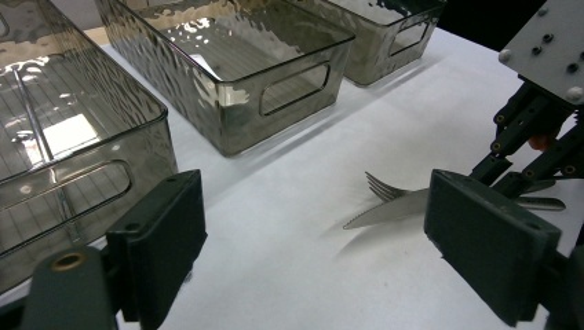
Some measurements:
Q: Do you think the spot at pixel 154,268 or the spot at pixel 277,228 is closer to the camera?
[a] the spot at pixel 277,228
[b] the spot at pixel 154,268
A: [b] the spot at pixel 154,268
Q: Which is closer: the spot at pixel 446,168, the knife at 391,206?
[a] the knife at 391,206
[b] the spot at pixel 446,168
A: [a] the knife at 391,206
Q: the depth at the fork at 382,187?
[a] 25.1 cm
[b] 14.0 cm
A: [a] 25.1 cm
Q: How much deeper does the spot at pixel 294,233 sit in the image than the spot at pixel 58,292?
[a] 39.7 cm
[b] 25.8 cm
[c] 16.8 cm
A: [c] 16.8 cm
